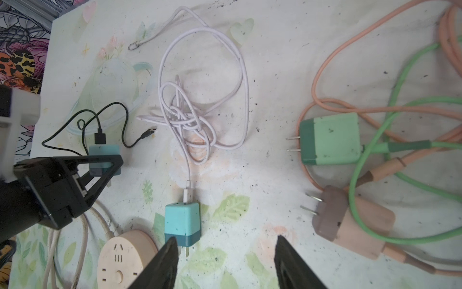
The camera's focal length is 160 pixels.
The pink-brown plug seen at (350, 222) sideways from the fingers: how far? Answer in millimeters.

99 mm to the right

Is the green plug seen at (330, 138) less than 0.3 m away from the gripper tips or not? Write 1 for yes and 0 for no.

1

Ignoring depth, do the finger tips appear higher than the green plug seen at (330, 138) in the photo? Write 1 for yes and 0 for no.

0

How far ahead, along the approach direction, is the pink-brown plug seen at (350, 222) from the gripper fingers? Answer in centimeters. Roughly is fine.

3 cm

